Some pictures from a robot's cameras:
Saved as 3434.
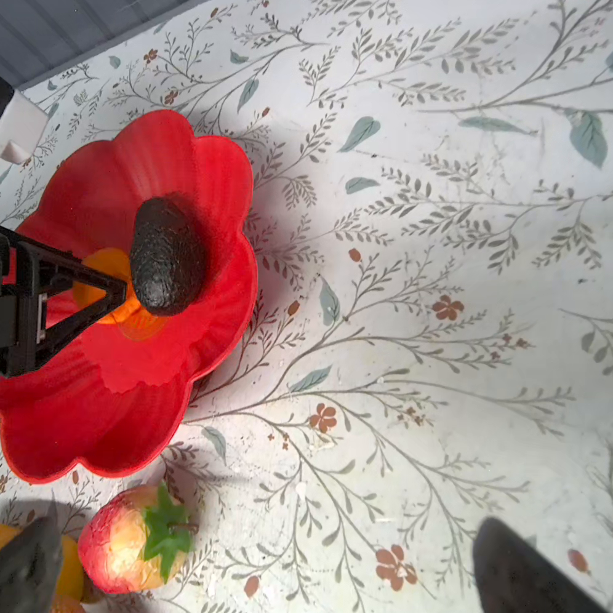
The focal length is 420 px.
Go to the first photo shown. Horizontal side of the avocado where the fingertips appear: right
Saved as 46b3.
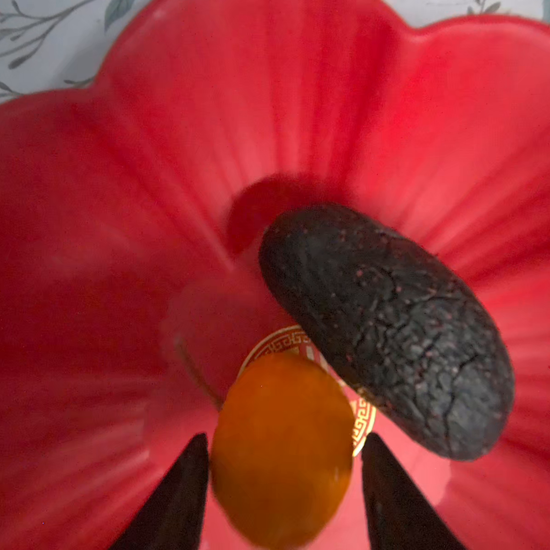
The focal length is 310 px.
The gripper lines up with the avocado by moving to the right.
